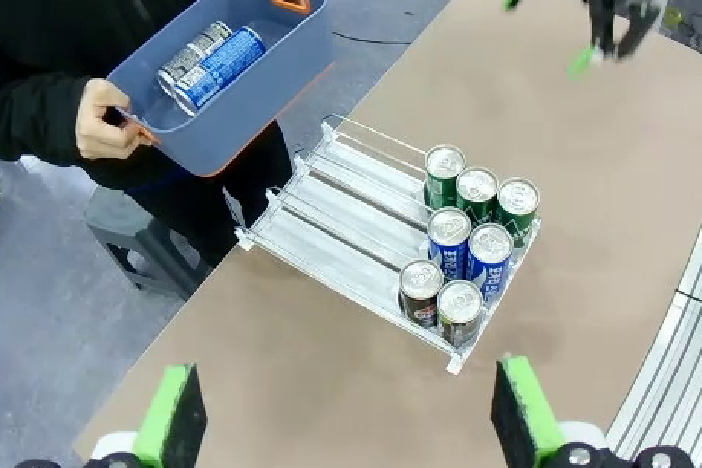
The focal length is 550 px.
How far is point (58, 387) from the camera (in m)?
1.673
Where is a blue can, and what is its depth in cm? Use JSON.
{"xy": [491, 245], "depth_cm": 61.8}
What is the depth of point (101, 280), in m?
1.880
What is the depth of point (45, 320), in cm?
181.7
